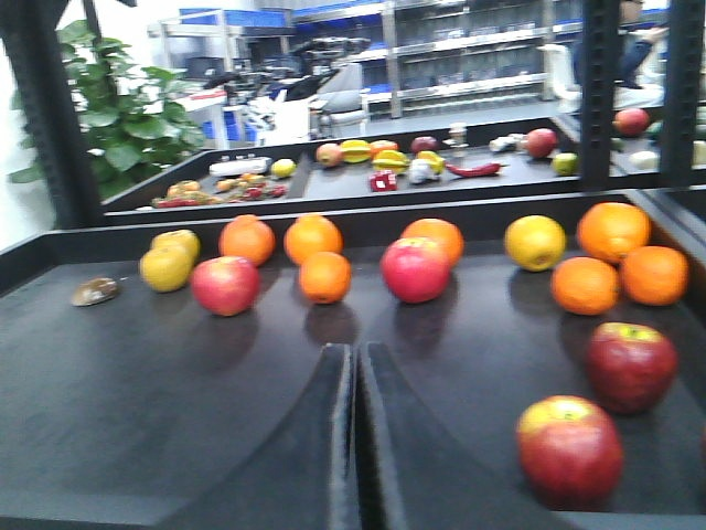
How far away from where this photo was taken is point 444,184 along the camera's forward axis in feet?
4.492

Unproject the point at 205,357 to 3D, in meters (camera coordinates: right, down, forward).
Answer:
(-0.188, 0.141, 0.715)

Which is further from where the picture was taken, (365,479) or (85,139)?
(85,139)

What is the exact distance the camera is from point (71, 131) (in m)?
1.131

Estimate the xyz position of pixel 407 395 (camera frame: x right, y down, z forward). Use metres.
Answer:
(0.010, 0.025, 0.094)

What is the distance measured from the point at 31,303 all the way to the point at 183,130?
1.810 m

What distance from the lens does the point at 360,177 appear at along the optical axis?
155.7cm

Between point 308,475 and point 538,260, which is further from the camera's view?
point 538,260

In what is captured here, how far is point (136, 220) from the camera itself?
1215 mm

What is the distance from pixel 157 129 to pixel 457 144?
146.1 centimetres

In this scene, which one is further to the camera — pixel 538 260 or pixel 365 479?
pixel 538 260

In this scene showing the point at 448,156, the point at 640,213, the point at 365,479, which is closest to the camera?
the point at 365,479

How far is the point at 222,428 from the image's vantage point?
571 millimetres

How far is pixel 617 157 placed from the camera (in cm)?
112.3

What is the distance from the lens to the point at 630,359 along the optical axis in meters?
0.484

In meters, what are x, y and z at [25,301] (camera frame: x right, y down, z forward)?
(-0.572, 0.093, 0.976)

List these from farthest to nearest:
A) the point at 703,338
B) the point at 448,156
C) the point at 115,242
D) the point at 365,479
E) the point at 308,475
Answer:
the point at 448,156, the point at 115,242, the point at 703,338, the point at 365,479, the point at 308,475

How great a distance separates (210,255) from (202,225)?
0.200 feet

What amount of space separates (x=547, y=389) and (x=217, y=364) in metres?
0.390

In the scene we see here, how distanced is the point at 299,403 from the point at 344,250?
0.948 meters

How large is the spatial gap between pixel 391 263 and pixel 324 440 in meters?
0.685

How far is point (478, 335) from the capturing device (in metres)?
0.682

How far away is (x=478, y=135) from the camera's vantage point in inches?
67.66
